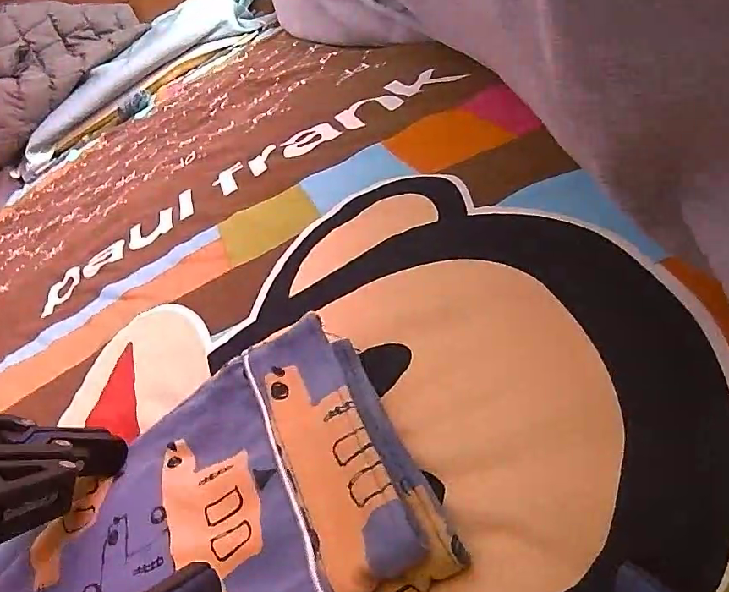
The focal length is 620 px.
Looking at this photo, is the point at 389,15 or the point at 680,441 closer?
the point at 680,441

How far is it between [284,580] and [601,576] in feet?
0.306

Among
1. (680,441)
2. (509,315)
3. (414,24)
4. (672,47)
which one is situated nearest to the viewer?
(672,47)

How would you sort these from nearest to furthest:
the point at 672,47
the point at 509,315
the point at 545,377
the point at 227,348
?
the point at 672,47 → the point at 545,377 → the point at 509,315 → the point at 227,348

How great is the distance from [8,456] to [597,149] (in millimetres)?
206

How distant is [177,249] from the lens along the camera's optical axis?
46.1 cm

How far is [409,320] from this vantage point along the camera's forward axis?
26.2cm

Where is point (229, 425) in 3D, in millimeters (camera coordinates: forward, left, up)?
(247, 55, -51)

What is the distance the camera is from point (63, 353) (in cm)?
42.9

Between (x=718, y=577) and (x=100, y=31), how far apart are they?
1.818 m

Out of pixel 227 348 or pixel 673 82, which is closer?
pixel 673 82

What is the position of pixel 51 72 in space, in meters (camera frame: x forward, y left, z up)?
(1.404, 0.793, 0.600)

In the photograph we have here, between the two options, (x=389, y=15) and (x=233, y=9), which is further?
(x=233, y=9)

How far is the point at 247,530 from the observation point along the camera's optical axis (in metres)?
0.198

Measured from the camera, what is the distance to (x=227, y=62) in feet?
3.887

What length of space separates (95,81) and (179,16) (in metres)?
0.258

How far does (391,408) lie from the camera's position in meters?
0.226

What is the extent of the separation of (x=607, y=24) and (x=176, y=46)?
1.451 m

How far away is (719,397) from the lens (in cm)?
16.2

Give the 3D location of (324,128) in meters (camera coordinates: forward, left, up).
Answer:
(0.513, 0.034, 0.139)

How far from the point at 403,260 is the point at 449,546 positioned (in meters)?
0.160

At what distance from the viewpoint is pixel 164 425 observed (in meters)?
0.274

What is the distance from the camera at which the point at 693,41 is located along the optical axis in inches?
3.94
